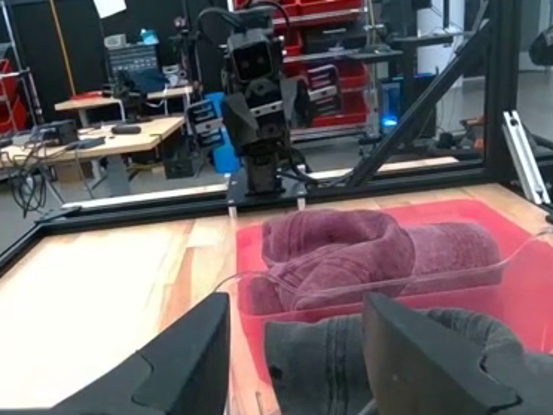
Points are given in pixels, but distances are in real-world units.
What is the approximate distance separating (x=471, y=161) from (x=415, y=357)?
83.5cm

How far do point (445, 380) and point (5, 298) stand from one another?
0.64m

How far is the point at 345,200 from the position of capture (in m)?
0.80

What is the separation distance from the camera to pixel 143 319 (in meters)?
0.50

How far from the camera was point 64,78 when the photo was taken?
11.975ft

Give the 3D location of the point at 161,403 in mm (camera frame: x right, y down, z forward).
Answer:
(-15, 25, 59)

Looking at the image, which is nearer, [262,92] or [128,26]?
[262,92]

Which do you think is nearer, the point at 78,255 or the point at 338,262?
the point at 338,262

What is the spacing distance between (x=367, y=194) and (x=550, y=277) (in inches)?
17.70

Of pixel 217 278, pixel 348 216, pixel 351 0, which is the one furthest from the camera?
pixel 351 0

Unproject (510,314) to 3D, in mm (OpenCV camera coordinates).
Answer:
(177, 81, 367)

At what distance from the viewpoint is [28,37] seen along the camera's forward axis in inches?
139.59

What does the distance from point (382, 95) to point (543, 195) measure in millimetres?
2849

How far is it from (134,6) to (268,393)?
3759 mm

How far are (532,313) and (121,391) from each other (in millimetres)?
378

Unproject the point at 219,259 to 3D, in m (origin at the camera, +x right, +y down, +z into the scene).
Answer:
(-0.076, 0.069, 0.632)

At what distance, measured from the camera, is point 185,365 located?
0.229 feet

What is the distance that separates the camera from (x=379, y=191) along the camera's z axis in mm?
804

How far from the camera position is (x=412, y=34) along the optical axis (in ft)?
10.60

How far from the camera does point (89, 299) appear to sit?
1.823 feet

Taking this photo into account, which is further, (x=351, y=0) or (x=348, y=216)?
(x=351, y=0)

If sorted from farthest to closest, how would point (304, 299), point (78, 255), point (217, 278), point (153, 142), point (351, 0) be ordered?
point (351, 0) > point (153, 142) > point (78, 255) > point (217, 278) > point (304, 299)

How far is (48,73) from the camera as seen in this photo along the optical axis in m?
3.62
